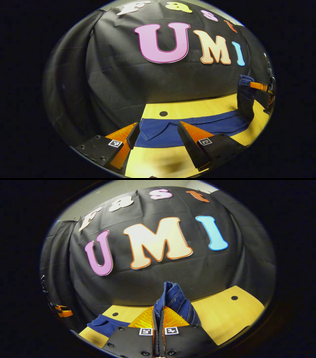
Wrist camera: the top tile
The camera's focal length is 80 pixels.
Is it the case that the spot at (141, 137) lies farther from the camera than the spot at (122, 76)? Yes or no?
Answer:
No.
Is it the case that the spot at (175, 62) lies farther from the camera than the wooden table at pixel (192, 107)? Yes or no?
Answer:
No.
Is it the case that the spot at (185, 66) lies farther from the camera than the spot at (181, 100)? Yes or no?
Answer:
No.
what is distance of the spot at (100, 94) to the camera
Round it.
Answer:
51 cm.
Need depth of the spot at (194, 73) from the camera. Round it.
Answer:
46 cm.
